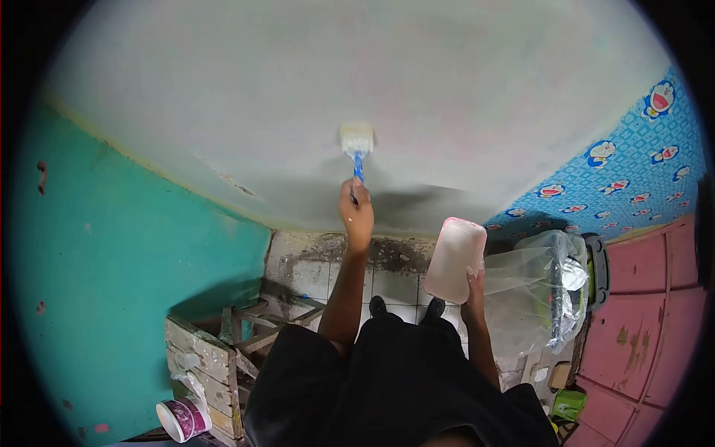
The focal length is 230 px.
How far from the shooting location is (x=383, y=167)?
58.8cm

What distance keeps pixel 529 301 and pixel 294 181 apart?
90.2 centimetres

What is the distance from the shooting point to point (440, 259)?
0.515 m

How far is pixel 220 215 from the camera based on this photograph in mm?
1103

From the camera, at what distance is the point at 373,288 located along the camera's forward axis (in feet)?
4.949

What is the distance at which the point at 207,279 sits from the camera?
1.054 metres

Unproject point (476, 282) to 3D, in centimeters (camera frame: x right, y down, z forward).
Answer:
(24.3, 10.9, 44.2)

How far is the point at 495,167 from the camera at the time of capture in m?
0.497

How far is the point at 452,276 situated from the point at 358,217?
0.874 ft

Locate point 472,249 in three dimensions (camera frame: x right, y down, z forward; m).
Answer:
(0.279, 0.044, 0.537)

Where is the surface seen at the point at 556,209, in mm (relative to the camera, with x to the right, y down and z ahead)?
(760, -87, 659)

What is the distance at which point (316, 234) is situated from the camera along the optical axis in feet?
5.350

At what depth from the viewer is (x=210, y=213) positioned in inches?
39.79

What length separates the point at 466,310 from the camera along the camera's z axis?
1.489 feet
